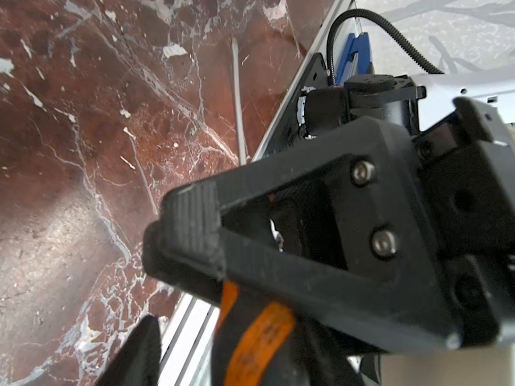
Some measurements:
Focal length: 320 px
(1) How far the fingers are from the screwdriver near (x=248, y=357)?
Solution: 0.8 inches
